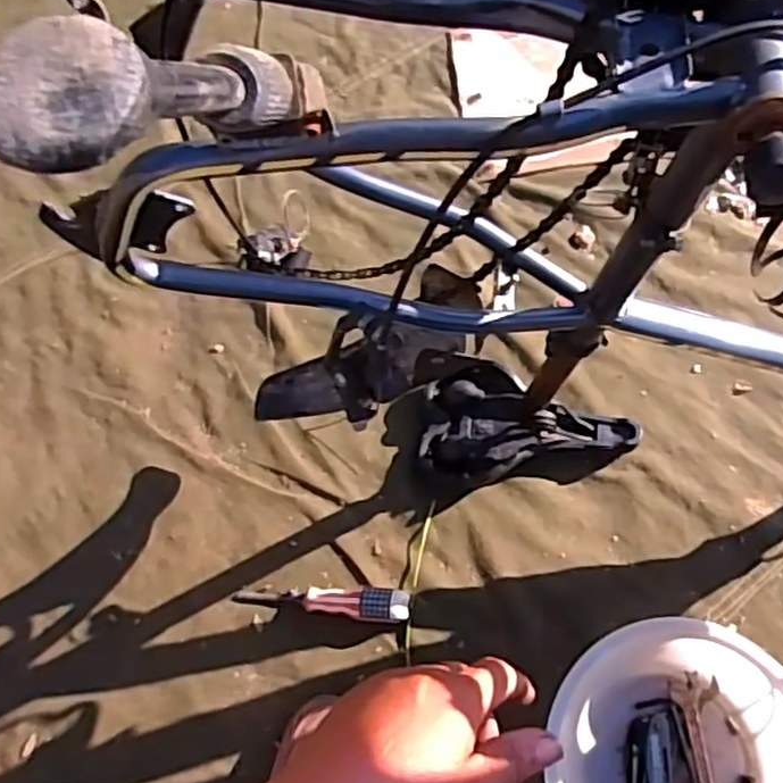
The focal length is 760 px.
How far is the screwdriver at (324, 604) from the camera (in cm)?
81.1
